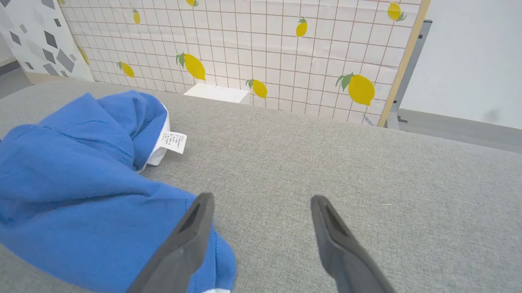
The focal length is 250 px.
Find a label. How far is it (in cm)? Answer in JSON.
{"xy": [172, 140], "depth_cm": 25.8}
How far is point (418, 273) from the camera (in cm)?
17.3
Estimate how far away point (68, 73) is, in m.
1.165
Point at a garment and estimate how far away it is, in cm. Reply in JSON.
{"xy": [64, 203], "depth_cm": 16.8}
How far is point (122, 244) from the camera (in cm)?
15.6
